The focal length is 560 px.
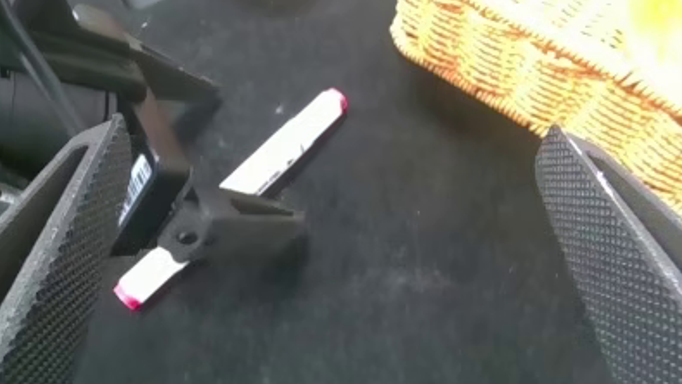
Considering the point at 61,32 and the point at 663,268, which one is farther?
the point at 61,32

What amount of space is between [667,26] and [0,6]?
10.12 inches

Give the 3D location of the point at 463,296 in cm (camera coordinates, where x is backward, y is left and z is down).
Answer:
(-25.5, -5.3, 4.6)

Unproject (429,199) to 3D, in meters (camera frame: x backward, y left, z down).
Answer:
(-0.278, -0.042, 0.004)

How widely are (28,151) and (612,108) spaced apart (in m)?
0.229

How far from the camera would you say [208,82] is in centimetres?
30.3

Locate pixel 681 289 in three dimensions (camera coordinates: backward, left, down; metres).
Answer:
(-0.087, -0.050, 0.014)

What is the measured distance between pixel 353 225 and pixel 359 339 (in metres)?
0.054

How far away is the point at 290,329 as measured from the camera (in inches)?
9.98

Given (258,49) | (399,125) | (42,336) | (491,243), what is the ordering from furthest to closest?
(258,49) → (399,125) → (491,243) → (42,336)

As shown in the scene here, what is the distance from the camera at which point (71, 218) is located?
9.2cm

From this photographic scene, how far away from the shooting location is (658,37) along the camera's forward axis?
25.4cm

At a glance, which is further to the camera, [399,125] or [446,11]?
[399,125]

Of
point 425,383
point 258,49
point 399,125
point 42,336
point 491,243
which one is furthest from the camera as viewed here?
point 258,49

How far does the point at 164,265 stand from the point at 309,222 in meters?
0.072

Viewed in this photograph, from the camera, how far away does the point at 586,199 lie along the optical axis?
11.2 centimetres

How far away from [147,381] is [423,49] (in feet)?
0.713

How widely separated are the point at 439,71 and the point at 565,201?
0.658ft

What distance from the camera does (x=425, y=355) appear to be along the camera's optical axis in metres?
0.245

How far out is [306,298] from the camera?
0.851 feet

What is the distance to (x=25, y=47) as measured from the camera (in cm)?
16.1

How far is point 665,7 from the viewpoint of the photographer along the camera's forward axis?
25.1 cm

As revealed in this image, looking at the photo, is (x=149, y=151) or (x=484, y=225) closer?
(x=149, y=151)
